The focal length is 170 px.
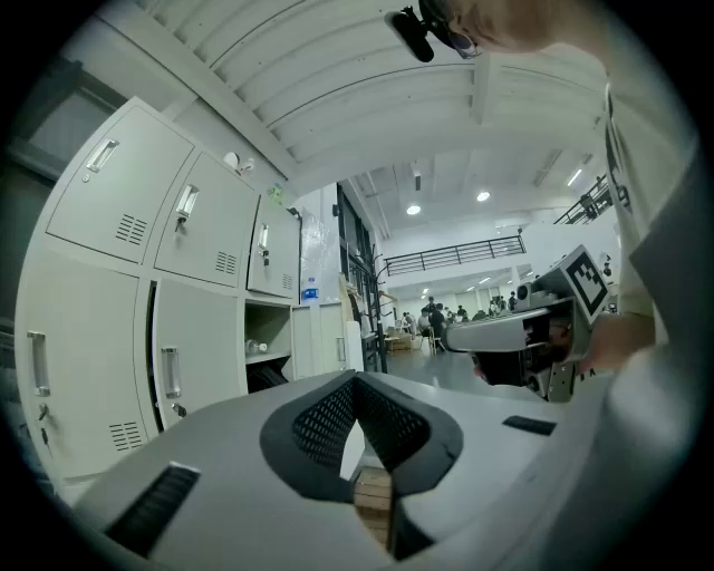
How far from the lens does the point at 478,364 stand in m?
0.147

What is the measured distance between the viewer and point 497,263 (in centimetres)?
494.9

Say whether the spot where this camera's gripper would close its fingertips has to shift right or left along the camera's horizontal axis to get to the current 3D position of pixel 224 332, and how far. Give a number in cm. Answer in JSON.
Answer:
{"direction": "left", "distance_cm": 39.3}

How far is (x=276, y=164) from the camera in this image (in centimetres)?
124.6

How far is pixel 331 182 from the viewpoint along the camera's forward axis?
1.502m

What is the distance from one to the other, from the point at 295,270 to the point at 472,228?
6.742 meters

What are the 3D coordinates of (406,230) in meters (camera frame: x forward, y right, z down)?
(6.010, 1.831, -2.090)

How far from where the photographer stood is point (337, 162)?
1.297 metres

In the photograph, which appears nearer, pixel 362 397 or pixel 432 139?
pixel 362 397

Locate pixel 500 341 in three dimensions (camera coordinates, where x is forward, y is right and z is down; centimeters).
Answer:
(11.7, 12.4, 4.9)

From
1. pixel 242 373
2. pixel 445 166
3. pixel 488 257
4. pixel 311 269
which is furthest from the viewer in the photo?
pixel 488 257

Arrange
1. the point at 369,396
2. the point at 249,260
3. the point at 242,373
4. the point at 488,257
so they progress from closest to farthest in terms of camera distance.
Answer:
the point at 369,396 → the point at 242,373 → the point at 249,260 → the point at 488,257

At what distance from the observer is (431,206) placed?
505.9cm

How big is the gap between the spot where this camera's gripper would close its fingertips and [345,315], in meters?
0.573

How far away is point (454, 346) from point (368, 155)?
1.612 m

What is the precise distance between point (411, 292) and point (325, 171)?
4.937 meters

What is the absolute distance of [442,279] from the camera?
5.422 m

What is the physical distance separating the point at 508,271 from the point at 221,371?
7.298m

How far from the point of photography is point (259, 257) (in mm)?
562

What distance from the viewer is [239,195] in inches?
20.06

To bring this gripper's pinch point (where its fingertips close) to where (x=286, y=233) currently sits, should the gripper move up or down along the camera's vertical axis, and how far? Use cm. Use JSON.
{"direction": "up", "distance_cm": 30.2}

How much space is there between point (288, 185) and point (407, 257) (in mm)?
5122

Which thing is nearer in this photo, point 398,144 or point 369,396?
point 369,396

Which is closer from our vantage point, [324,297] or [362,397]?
[362,397]

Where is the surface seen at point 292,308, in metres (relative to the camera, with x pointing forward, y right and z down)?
(0.729, -0.293, 0.102)

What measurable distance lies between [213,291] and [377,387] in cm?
53.6

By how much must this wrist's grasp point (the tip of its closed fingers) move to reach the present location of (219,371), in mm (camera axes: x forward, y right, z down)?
(248, -391, 185)
